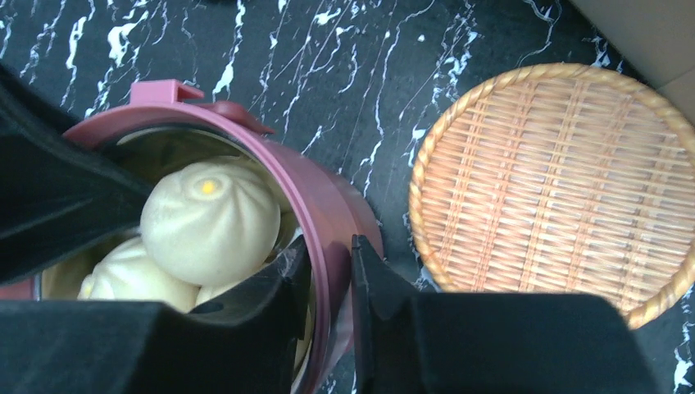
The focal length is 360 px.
What is the range offset of point [413, 86] behind point [120, 114] in m? A rough figure will do. Number only. Answer: 0.14
In this photo, does the woven plate at pixel [557, 181] lie less than 0.5 m from the point the shot was taken from? Answer: Yes.
Which lies at a shorter distance from the camera: point [616, 134] or point [169, 272]? Answer: point [169, 272]
Quick one: point [356, 192] nearer the lens than point [243, 369]? Answer: No.
